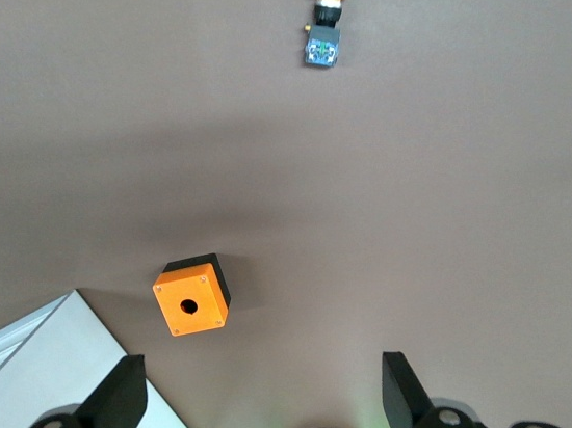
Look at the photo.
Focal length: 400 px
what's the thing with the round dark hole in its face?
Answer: it's a small boxy orange and black case, like an enclosure for a push button.
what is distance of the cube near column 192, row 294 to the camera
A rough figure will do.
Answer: 498 mm
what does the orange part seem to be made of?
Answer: it looks like hard plastic.
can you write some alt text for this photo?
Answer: a robot gripper's view of a plain greyish surface with a couple of small items and a white corner at the lower left.
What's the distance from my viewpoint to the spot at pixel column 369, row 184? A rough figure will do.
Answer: 506 mm
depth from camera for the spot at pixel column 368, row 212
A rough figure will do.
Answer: 520 mm
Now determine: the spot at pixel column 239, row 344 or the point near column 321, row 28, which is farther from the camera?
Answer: the spot at pixel column 239, row 344
